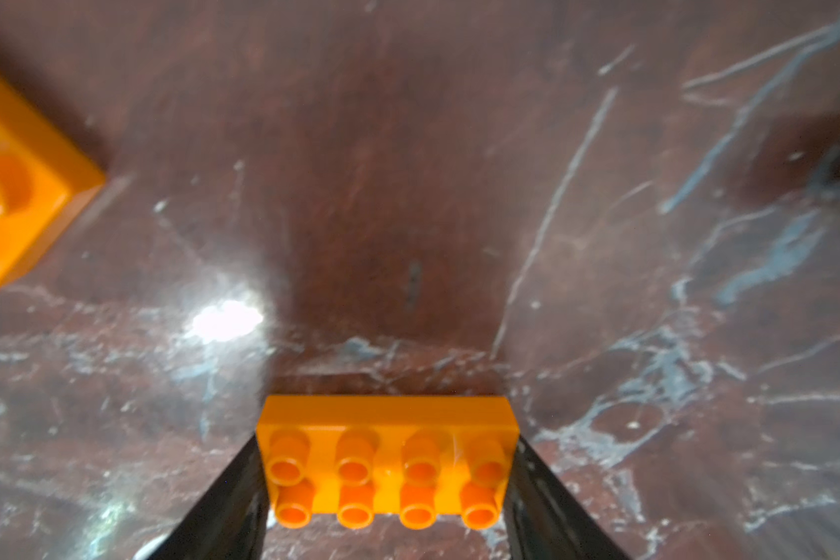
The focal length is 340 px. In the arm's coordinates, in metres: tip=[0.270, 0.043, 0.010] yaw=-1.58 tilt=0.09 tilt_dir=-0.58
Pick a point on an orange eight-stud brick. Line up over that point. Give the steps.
Orange eight-stud brick: at (388, 471)
Going straight down, the gripper lands at: (386, 447)
Error right in the image ≈ 0.000 m
Error up in the image ≈ 0.004 m
Image right, in the arm's axes = (cos(yaw), sin(yaw)) = (cos(-1.58), sin(-1.58)) = (-0.009, -1.000)
Image up, in the arm's axes = (-sin(yaw), cos(yaw)) = (1.000, -0.009)
Move = error right × image right + error up × image up = 0.000 × (-0.009, -1.000) + 0.004 × (1.000, -0.009) = (0.004, 0.000) m
Goal = tip + move = (0.270, 0.043) + (0.004, 0.000) = (0.274, 0.043) m
Length of the move = √(0.004² + 0.000²) = 0.004 m
Lined up already (within 0.02 m)? 0.004 < 0.02, so yes
